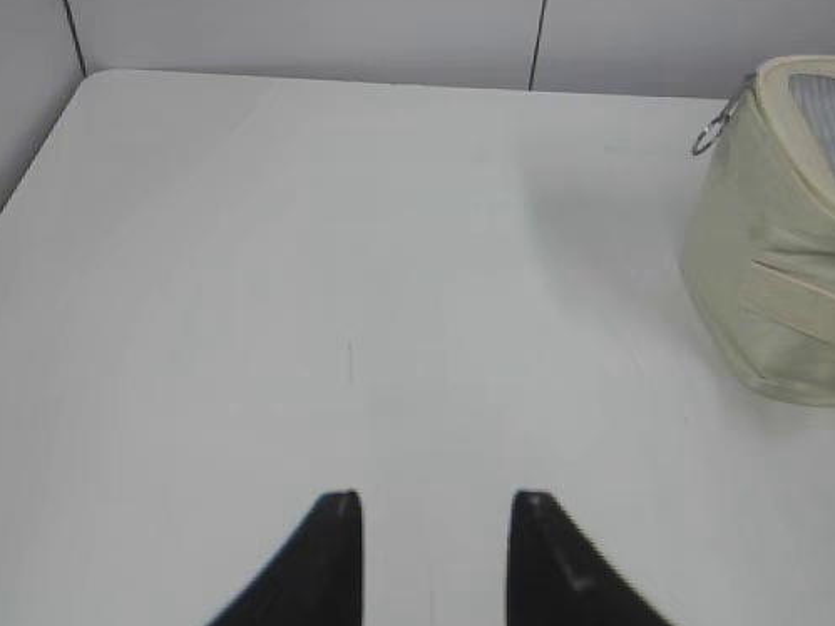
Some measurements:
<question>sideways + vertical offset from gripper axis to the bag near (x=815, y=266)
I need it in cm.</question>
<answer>20.1 to the right, then 5.1 down</answer>
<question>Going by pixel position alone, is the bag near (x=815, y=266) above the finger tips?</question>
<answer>yes</answer>
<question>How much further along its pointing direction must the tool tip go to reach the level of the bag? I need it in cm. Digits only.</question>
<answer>31.2</answer>
